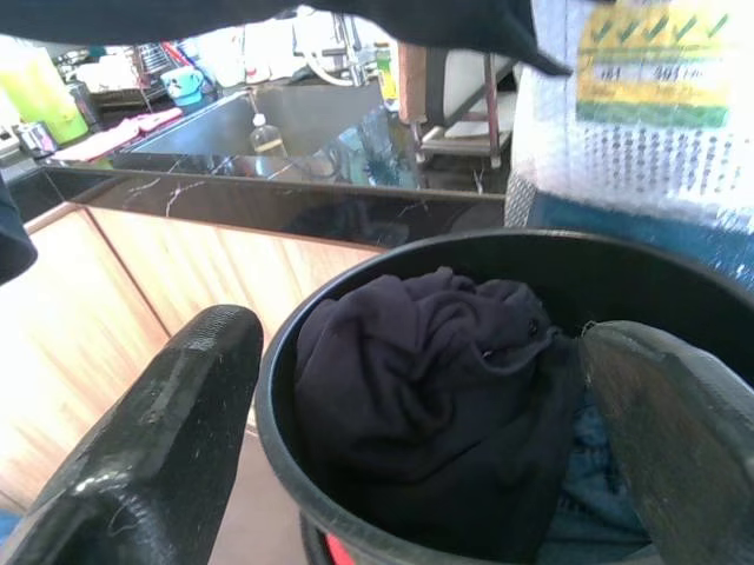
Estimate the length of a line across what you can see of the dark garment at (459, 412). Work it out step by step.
Actual size ≈ 17.3 cm
Opposite edges: (297, 380), (571, 435)
Apparent size = √((571 − 297)² + (435 − 380)²) = 279 px
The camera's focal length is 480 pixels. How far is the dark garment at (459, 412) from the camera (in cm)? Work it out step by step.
Depth = focal length × actual size / apparent size = 480 × 17.3 / 279 = 29.8 cm
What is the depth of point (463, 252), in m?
0.398
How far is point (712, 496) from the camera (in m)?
0.063
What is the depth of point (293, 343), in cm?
32.0
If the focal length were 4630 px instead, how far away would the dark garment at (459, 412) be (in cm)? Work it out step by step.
Depth = focal length × actual size / apparent size = 4630 × 17.3 / 279 = 287.1 cm
